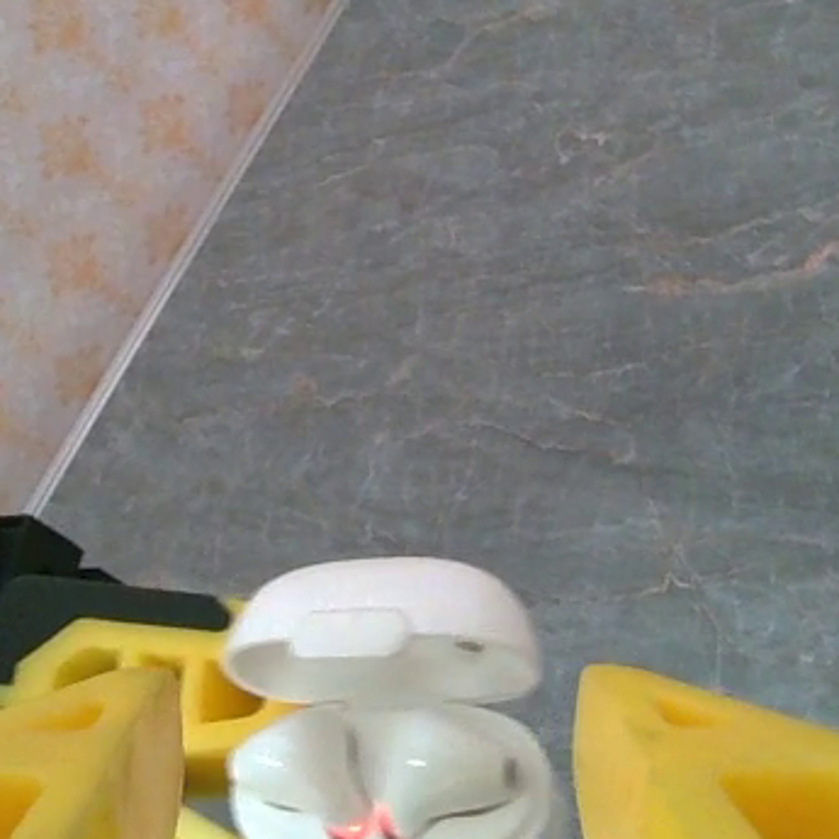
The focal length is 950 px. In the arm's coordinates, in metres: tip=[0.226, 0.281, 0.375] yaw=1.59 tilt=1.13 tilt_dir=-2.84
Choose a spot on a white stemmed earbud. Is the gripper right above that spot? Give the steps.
White stemmed earbud: at (431, 772)
Where the gripper would land: (549, 781)
Gap right in the picture: about -0.012 m
Gap up in the picture: about 0.001 m
Picture right, in the arm's axes = (cos(yaw), sin(yaw)) = (cos(1.59), sin(1.59)) = (-0.019, 1.000)
Picture up, in the arm's axes = (-sin(yaw), cos(yaw)) = (-1.000, -0.019)
Move = gap right * picture right + gap up * picture up = -0.012 * (-0.019, 1.000) + 0.001 * (-1.000, -0.019) = (-0.001, -0.012) m
Target = tip + move = (0.226, 0.281) + (-0.001, -0.012) = (0.225, 0.269) m
Length of the move = sqrt((-0.001)^2 + (-0.012)^2) = 0.012 m
Lined up (within 0.02 m)? 0.012 < 0.02, so yes
